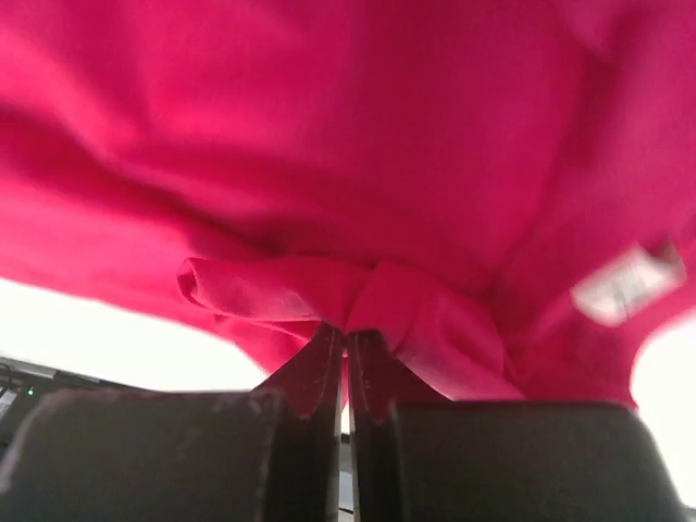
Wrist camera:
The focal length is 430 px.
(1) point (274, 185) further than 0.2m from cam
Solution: No
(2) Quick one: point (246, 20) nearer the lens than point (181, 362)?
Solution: Yes
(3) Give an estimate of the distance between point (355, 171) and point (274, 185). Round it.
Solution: 0.03m
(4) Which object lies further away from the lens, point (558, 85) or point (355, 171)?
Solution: Point (355, 171)
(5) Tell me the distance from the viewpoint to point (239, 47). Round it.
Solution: 0.10m
